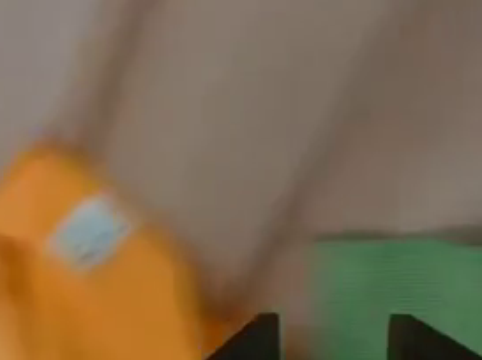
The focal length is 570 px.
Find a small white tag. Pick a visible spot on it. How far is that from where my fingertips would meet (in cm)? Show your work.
Where the fingertips would meet: pixel (343, 348), depth: about 11.0 cm
Small white tag: pixel (96, 226), depth: about 22.1 cm
Forward = object depth - fingertip depth = 22.1 - 11.0 = 11.1 cm
Right of the fingertips: about -8.5 cm
Down from the fingertips: about -2.7 cm
Total distance = sqrt(forward^2 + right^2 + down^2) = sqrt(11.1^2 + (-8.5)^2 + (-2.7)^2) = 14.2 cm
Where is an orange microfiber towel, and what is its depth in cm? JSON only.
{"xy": [60, 330], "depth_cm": 22.4}
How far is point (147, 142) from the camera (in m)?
0.211
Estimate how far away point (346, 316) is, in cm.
21.0
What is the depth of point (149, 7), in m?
0.191
